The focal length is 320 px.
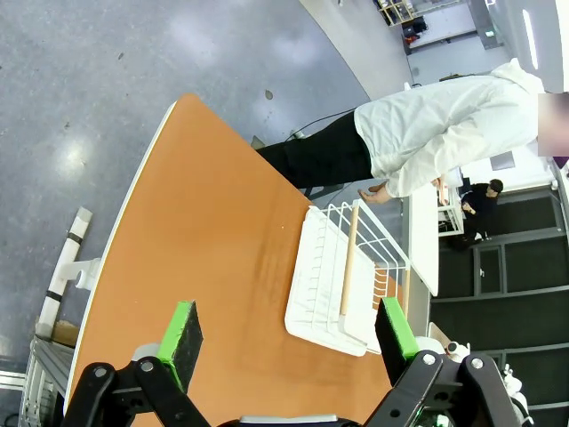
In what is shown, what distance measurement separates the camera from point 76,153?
0.96 metres

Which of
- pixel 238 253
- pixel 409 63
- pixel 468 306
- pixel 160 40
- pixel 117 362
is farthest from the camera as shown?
pixel 409 63

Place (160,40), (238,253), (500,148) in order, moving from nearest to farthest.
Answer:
(238,253) → (500,148) → (160,40)

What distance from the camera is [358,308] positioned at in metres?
0.92

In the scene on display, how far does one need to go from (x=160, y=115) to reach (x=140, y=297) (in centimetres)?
108.0

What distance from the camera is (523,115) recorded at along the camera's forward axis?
670 millimetres

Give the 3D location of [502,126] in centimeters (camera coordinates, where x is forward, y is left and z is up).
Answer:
(70.0, -58.5, 24.5)

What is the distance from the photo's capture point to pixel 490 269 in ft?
10.63

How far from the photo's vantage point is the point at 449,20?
4210 mm

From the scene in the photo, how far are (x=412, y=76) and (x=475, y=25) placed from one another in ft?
4.96

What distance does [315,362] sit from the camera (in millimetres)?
726

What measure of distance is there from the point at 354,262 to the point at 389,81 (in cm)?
391.4

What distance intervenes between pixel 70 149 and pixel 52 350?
0.69 m

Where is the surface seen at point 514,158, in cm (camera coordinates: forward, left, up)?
(351.8, -309.8, 80.1)

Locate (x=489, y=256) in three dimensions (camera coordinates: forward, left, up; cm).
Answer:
(330.9, -245.9, -45.9)

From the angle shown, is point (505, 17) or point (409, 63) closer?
point (505, 17)

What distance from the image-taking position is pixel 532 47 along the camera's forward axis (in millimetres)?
3079

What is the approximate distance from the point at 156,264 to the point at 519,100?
93.4 cm

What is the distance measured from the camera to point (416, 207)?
1713 millimetres

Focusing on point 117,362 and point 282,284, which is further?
point 282,284

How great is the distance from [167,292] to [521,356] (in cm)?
374.9

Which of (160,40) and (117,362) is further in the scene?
(160,40)

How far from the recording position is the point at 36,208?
0.83 meters
